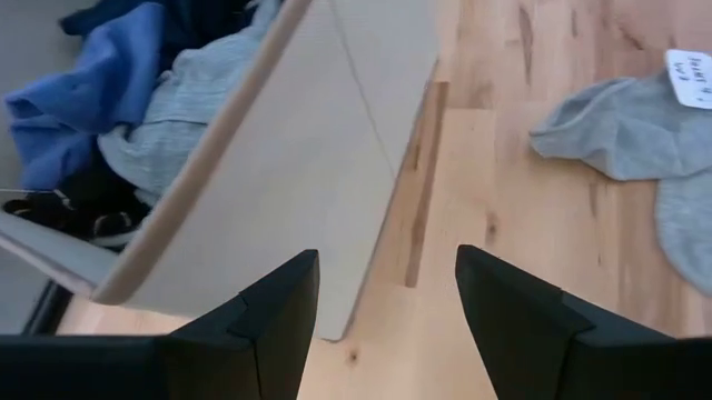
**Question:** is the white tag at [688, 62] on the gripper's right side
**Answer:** yes

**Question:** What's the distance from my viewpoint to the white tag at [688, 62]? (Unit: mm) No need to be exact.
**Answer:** approx. 265 mm

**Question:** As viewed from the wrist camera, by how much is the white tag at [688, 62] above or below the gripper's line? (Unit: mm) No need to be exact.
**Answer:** up by 63 mm

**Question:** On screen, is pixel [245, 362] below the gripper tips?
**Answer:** yes

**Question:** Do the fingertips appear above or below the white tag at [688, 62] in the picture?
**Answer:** below

